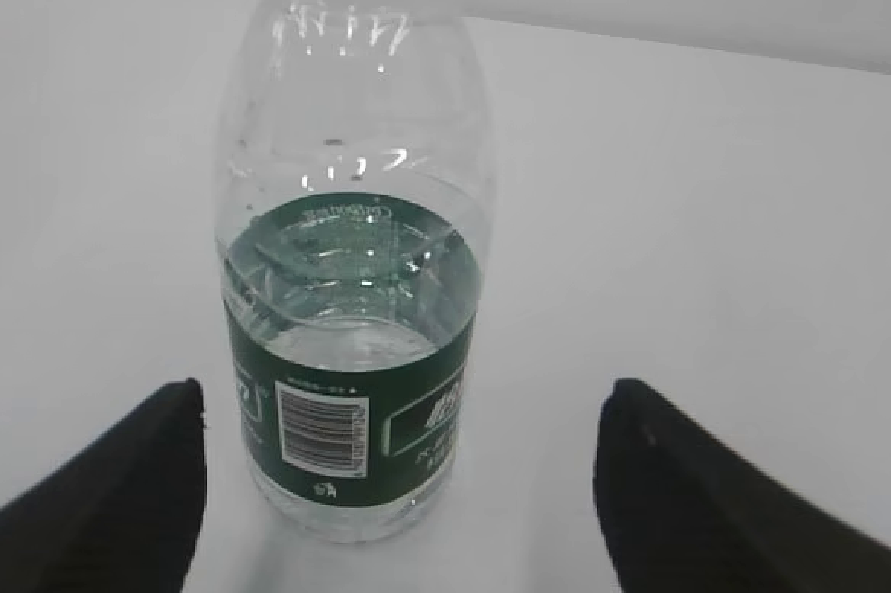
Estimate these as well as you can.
Query: What is the distance that the fingertips are from the bottle seen at <357, 157>?
Result: About 9.0 in
